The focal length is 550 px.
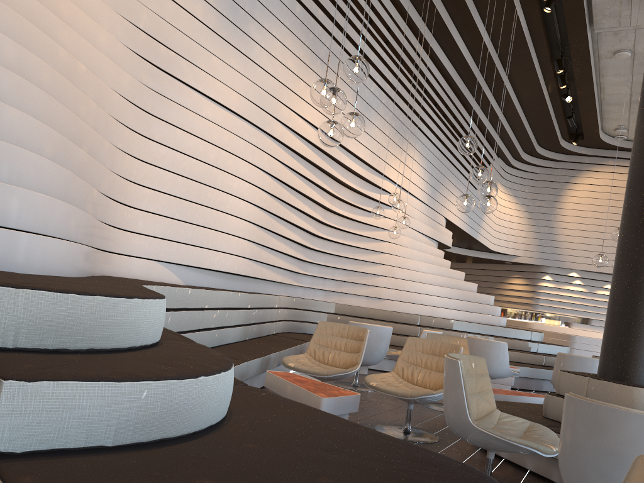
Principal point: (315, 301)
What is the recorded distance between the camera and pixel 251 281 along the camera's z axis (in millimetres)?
6387

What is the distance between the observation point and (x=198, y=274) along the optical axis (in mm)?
5043

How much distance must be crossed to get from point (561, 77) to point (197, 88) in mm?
8959

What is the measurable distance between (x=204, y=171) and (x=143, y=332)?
10.6ft

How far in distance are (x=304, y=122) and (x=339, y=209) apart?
1.82m

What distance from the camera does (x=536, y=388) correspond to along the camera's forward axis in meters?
8.63

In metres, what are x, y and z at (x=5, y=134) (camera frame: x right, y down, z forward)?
(-1.34, -0.72, 2.40)

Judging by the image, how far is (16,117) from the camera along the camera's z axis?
2.44 metres

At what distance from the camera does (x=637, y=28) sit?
8.97 metres

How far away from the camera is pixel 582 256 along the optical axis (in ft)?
49.6

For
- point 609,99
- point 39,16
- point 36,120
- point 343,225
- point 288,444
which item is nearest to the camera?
point 288,444

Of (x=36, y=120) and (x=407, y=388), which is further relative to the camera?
(x=407, y=388)

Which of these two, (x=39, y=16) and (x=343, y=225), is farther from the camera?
(x=343, y=225)

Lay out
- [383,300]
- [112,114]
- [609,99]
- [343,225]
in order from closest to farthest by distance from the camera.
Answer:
[112,114]
[343,225]
[383,300]
[609,99]

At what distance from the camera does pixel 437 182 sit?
10.3m

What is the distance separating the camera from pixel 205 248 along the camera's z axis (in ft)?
17.0

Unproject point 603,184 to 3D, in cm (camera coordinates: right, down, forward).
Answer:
(778, -316, 1499)

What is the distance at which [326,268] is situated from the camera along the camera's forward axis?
27.6 feet

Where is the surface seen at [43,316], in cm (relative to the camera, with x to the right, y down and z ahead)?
(-73, 4, 149)

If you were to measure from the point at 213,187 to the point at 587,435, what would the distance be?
3.79 meters

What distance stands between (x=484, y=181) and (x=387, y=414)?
2.34 metres

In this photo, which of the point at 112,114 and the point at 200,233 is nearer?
the point at 112,114

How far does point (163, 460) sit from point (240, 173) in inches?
167
